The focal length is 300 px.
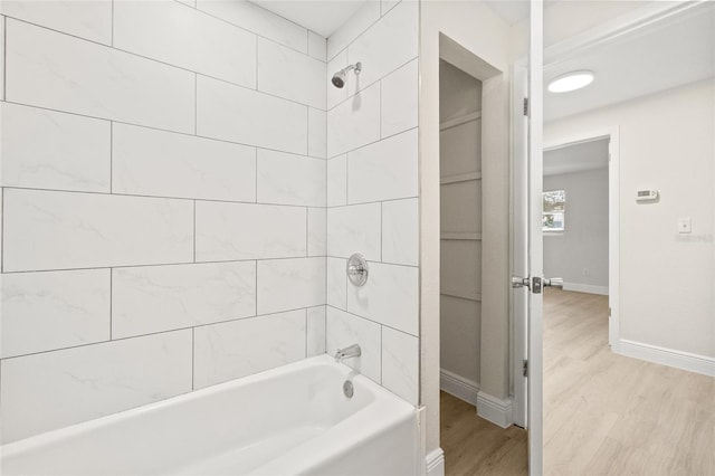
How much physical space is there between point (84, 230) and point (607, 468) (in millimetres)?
2446

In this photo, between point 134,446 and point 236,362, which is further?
point 236,362

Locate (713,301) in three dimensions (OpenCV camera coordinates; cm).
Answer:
(259, 46, 217)

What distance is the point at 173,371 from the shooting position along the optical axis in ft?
4.11

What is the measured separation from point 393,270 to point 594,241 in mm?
3632

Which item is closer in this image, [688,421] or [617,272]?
[688,421]

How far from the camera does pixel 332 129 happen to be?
1.68 m

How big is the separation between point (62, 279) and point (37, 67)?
728 millimetres

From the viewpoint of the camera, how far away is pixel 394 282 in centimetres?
131

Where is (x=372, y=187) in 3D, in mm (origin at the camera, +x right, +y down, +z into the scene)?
(72, -242, 1419)

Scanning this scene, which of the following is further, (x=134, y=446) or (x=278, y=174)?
(x=278, y=174)

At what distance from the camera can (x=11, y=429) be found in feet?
3.19

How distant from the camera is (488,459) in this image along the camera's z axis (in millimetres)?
1491

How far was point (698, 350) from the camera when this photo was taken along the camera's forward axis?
2.21 meters

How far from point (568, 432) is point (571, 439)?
2.0 inches

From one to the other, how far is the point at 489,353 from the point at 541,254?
90 centimetres

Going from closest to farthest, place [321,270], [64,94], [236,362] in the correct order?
[64,94]
[236,362]
[321,270]

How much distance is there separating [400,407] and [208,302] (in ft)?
3.08

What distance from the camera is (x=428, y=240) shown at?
126cm

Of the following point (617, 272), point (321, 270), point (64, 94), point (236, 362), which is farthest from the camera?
point (617, 272)

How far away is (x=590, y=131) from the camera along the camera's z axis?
230 cm

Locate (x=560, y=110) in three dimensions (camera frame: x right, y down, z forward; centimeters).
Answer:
(157, -99, 231)

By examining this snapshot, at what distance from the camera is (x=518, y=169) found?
1630 mm
